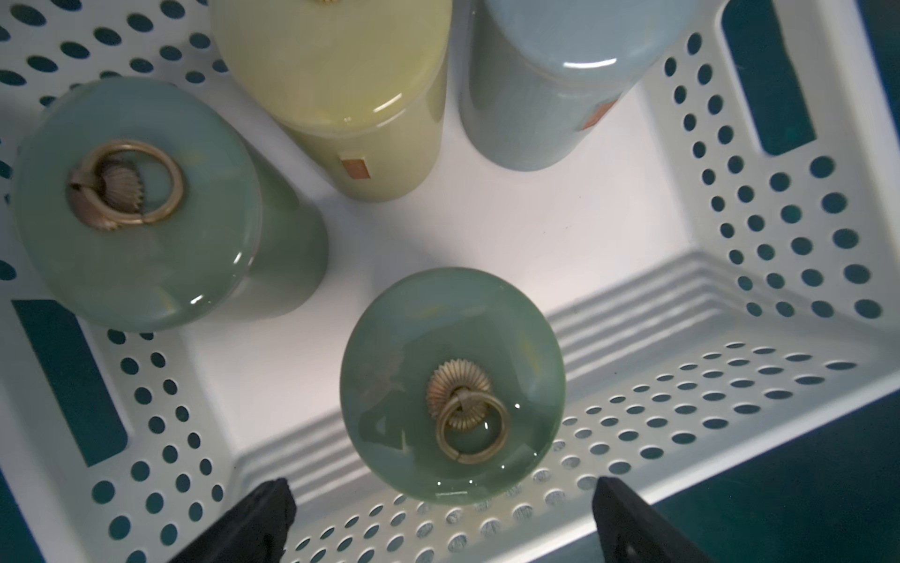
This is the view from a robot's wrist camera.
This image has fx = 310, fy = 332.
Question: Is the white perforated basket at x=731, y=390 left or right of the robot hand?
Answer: Right

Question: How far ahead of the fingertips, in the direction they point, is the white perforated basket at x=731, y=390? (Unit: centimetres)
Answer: Approx. 5.3 cm

